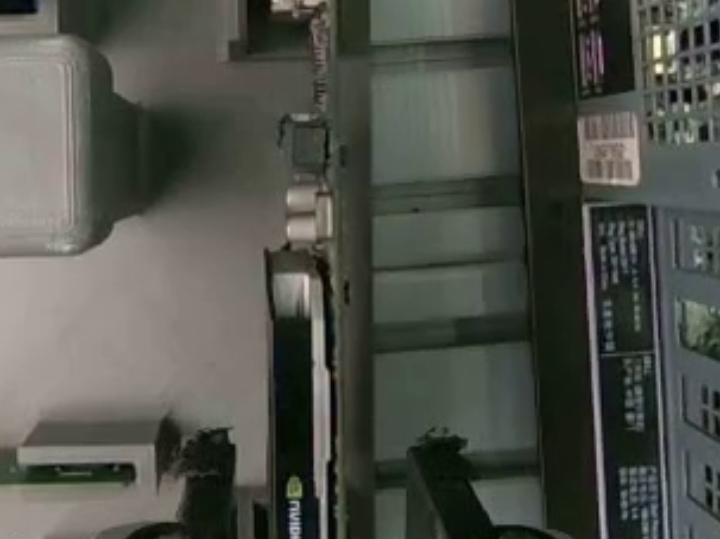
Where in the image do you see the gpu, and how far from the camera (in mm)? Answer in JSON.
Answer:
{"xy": [310, 449], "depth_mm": 191}

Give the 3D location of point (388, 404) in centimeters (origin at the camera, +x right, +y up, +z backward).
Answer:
(0.8, -3.9, -27.6)

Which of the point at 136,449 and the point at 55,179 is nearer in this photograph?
the point at 55,179

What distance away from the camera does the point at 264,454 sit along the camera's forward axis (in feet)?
0.872

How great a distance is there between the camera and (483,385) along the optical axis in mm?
277

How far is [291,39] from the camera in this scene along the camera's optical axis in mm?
247

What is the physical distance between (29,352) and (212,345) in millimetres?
51

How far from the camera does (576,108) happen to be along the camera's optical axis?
0.252 metres

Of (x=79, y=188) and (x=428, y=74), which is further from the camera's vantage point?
(x=428, y=74)

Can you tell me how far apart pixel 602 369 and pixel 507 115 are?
7.4cm

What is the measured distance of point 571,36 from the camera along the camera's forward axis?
250mm

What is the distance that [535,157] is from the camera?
255 millimetres

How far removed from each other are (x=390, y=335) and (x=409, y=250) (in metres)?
0.025

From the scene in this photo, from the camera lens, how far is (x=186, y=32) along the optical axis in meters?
0.252

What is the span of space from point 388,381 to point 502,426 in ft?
0.117

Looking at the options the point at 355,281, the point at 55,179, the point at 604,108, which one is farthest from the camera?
the point at 355,281

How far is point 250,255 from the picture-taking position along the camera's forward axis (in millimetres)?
260

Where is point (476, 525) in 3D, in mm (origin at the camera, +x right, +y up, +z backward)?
(14, -32, -121)
